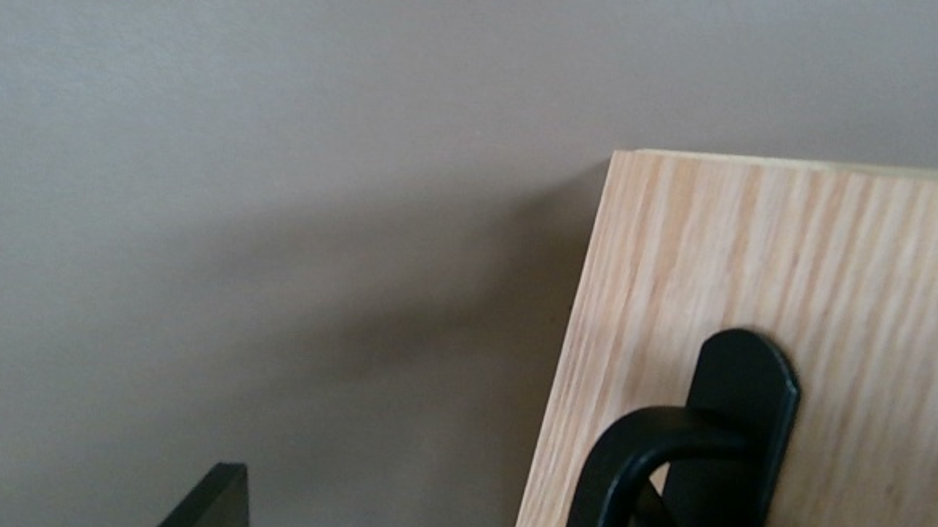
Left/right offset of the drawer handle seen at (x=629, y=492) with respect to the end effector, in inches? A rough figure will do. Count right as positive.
2
